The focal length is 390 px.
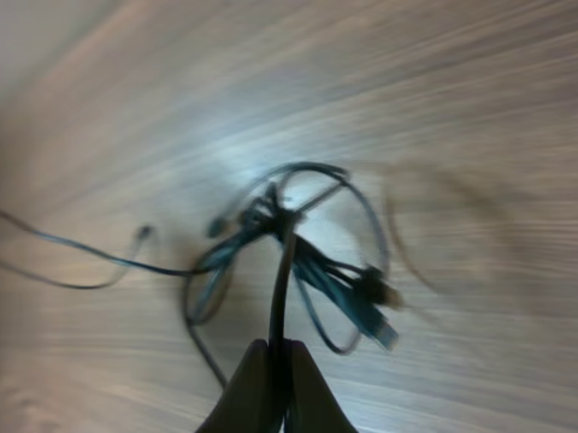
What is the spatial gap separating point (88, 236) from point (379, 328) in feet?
1.525

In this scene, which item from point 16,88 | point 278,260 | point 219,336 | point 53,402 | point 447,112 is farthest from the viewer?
point 16,88

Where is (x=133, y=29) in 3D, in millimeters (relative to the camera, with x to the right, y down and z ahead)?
(-207, -249, 510)

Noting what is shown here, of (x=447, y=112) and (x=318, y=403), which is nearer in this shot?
(x=318, y=403)

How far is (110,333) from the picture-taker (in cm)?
54.4

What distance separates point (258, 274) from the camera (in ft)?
1.251

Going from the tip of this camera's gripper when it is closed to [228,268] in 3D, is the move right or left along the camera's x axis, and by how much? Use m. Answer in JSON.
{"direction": "left", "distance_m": 0.061}

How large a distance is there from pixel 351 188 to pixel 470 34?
137 millimetres

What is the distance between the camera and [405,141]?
0.296 m

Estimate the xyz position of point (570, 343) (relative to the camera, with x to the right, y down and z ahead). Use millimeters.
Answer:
(169, 77, 238)

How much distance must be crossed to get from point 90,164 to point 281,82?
36.1 cm

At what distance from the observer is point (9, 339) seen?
0.778m

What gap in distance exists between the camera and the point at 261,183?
14.93 inches

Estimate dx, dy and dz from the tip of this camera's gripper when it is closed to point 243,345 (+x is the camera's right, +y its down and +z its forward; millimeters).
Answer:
(-43, 96, 299)

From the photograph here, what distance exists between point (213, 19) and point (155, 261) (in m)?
0.289

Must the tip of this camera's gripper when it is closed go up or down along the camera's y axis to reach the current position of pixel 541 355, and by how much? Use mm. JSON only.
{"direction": "down", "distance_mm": 52}

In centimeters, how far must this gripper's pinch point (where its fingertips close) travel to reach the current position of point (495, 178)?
22.5

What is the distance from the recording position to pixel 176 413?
18.00 inches

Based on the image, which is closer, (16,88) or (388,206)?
(388,206)

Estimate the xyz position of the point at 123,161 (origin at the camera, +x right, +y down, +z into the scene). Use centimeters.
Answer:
(-22.4, -7.4, 52.2)

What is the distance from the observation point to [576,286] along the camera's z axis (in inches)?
9.29

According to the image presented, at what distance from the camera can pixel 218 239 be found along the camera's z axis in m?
0.415

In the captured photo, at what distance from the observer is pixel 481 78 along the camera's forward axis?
0.266 metres

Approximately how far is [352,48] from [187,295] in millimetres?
309

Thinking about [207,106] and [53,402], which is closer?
[207,106]

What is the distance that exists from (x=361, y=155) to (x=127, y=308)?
38.4cm

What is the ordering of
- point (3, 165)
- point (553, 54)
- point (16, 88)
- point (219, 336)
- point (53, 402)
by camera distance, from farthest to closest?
point (3, 165)
point (16, 88)
point (53, 402)
point (219, 336)
point (553, 54)
